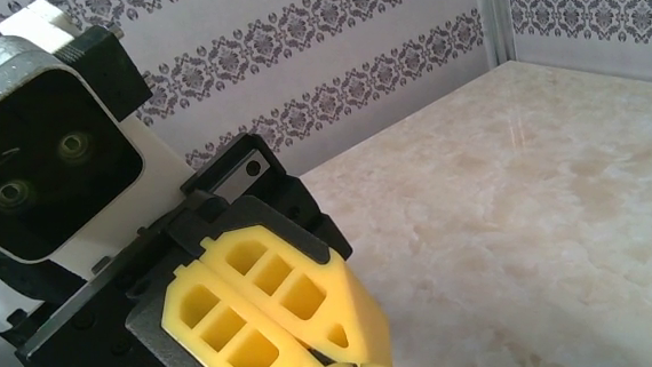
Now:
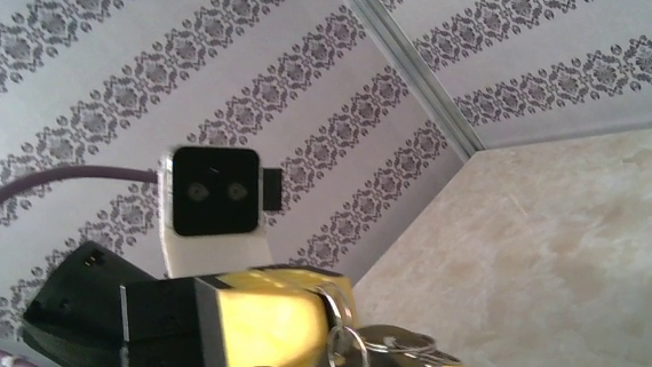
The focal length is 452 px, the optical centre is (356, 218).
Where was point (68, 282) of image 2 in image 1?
moved
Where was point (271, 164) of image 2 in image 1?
out of view
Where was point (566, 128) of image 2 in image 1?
[613, 66]
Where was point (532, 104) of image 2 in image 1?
[591, 28]
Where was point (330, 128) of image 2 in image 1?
out of view
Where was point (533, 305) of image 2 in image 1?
[542, 212]
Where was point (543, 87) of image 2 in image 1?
[614, 13]
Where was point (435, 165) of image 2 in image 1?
[463, 59]
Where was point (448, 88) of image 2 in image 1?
out of view
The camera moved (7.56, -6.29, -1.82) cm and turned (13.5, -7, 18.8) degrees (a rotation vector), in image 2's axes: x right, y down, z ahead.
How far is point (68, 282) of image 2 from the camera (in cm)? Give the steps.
Same point in image 1: it moved, so can't triangulate
Depth by eye ≈ 23.5 cm
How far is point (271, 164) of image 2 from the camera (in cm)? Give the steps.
Same point in image 1: out of view, so can't triangulate
Depth by eye ≈ 78.2 cm
